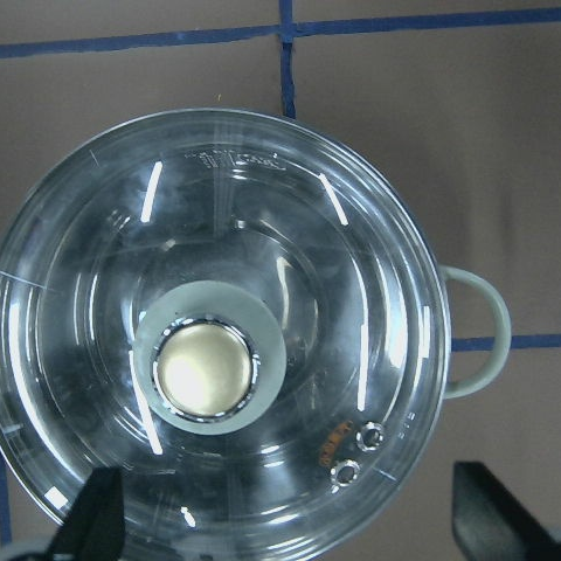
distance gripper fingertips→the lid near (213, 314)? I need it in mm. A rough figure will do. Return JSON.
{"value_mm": 82}
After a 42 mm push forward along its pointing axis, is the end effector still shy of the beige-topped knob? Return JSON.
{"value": true}
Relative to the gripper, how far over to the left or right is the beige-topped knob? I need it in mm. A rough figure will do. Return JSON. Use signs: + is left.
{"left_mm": 28}
